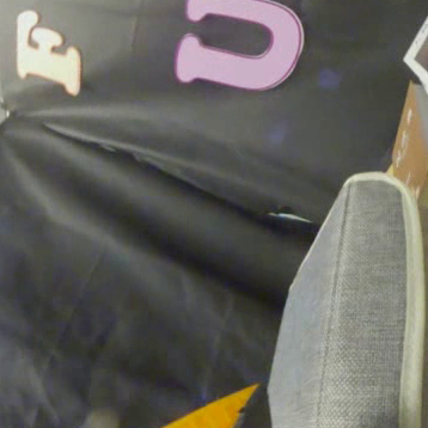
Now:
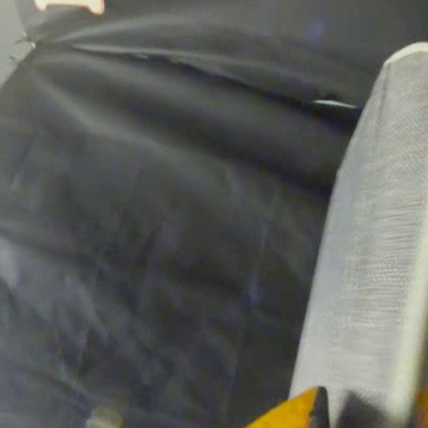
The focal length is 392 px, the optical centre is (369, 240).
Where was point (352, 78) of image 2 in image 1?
[306, 192]
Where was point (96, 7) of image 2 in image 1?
[71, 87]
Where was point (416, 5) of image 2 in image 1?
[369, 121]
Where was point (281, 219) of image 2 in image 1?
[233, 329]
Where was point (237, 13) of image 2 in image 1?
[202, 115]
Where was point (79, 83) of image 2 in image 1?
[45, 165]
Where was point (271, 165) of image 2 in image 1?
[224, 271]
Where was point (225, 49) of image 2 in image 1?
[188, 152]
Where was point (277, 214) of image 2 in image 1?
[230, 324]
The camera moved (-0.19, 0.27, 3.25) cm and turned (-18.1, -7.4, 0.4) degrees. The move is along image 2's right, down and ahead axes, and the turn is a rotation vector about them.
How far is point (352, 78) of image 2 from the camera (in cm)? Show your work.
In image 1: (306, 192)
Lens distortion: too large to triangulate
Depth by eye ≈ 104.0 cm
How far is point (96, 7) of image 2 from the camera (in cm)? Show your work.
In image 1: (71, 87)
Lens distortion: too large to triangulate
Depth by eye ≈ 84.0 cm
